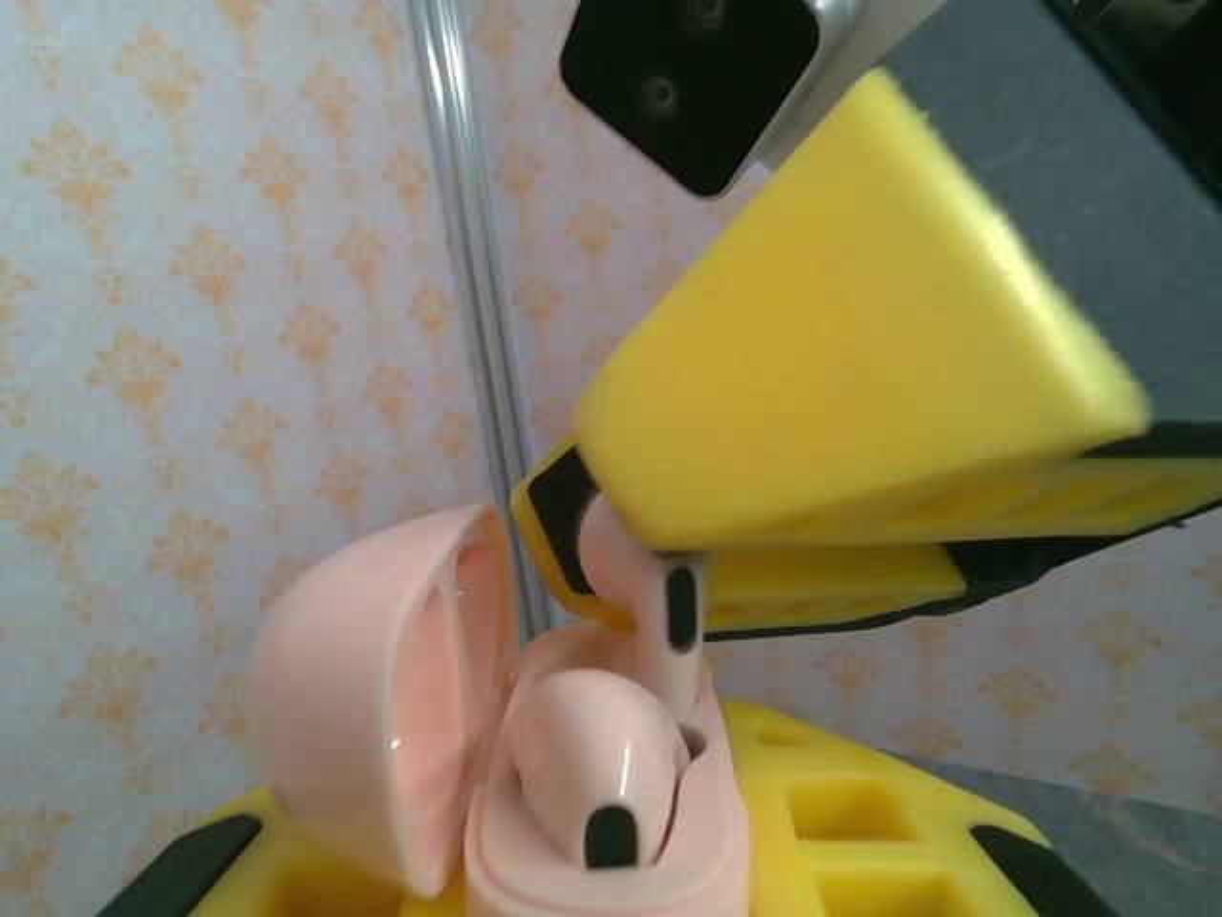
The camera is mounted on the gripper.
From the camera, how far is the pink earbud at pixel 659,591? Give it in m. The camera is 0.064m from the pink earbud at pixel 659,591.
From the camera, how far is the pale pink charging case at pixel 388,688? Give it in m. The camera is 0.053m from the pale pink charging case at pixel 388,688.
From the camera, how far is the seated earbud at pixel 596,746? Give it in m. The camera is 0.057m from the seated earbud at pixel 596,746.
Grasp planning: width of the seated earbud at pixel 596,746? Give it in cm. 1.4cm
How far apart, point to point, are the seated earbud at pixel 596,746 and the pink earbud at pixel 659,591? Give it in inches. Straight line: 0.5in.
